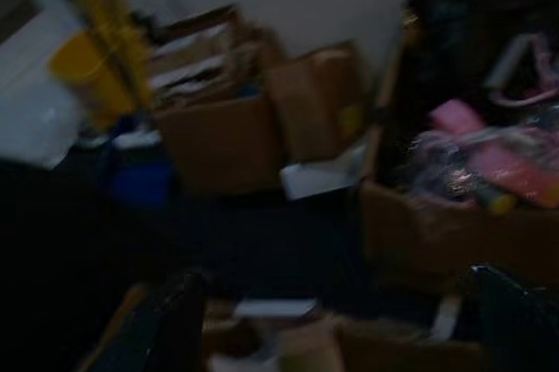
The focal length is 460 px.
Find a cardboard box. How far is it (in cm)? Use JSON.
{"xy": [315, 91], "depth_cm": 91.6}
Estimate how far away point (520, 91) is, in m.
0.705
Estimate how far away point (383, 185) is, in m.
0.704
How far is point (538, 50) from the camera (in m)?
0.695
